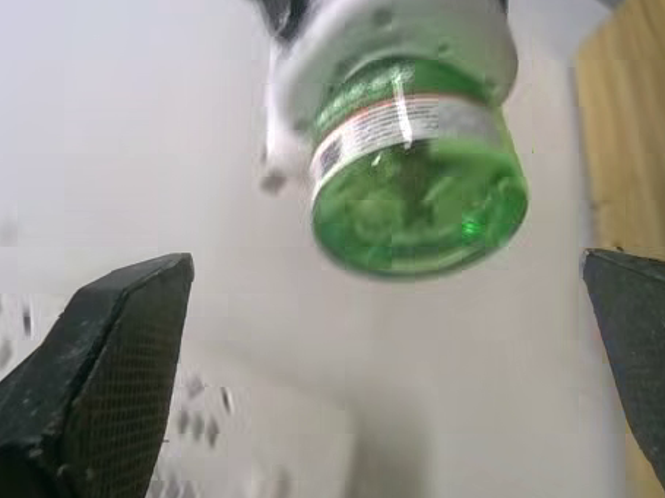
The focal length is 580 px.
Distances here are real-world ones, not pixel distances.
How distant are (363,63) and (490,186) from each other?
3.7cm

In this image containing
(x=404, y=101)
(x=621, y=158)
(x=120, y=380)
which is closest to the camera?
(x=120, y=380)

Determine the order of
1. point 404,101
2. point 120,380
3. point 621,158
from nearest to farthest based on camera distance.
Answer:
point 120,380 → point 404,101 → point 621,158

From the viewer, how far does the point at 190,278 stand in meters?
0.103

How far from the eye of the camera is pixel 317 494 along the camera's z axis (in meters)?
0.247

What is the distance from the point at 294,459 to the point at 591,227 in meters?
0.328

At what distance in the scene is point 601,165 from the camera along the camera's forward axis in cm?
46.7

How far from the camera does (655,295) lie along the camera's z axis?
8.0 centimetres

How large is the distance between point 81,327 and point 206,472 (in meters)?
0.183

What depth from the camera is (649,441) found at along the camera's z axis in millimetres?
82

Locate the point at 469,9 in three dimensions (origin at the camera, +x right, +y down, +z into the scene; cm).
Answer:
(2.9, -5.1, 11.8)

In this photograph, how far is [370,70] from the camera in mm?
117

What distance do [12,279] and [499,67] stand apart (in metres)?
0.242

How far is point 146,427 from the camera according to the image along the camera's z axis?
0.261 ft

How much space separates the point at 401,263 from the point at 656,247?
317 millimetres

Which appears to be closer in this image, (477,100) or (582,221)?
(477,100)

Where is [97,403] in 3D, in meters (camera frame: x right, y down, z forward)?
(-0.027, 0.017, 0.066)

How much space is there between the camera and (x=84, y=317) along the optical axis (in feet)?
0.238

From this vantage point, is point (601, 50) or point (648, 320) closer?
point (648, 320)

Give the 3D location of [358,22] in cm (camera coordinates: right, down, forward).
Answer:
(0.5, -4.6, 11.6)

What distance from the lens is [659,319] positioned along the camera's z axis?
79 millimetres

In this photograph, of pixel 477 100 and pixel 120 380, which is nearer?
pixel 120 380

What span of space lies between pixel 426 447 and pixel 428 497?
0.024 m
